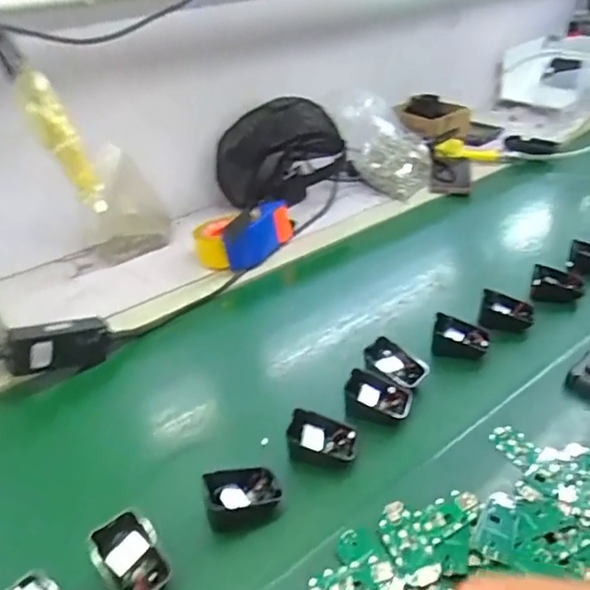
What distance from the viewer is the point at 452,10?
56.25 inches

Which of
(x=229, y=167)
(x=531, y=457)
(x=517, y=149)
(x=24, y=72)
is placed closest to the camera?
(x=24, y=72)

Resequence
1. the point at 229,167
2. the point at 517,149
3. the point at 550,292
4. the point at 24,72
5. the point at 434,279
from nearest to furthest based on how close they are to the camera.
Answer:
the point at 24,72, the point at 550,292, the point at 229,167, the point at 517,149, the point at 434,279

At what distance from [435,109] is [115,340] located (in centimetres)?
98.0

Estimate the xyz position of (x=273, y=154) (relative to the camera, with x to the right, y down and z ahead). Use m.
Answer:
(-0.042, -0.273, 1.106)

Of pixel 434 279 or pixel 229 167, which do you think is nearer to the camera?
pixel 229 167

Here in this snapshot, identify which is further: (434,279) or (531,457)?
(434,279)

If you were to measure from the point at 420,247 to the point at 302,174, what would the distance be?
32.4 cm

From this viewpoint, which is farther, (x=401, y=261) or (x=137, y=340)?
(x=401, y=261)

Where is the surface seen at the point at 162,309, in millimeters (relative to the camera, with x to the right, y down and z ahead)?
(-188, 21, 807)

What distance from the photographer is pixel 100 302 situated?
0.886 meters

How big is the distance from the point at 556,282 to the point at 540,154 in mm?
528

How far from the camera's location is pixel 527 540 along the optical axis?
462 millimetres

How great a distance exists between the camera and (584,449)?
54.3 centimetres

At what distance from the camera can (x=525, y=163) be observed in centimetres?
117.7

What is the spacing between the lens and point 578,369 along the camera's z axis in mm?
620

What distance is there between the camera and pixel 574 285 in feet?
2.536

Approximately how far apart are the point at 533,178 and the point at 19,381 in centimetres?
98.8

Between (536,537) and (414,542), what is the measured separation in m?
0.100

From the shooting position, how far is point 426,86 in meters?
1.842

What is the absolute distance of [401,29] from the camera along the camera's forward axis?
1448 mm

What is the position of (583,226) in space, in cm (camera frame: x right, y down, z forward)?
(61.8, -14.7, 121.6)

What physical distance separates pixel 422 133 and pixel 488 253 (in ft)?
0.996
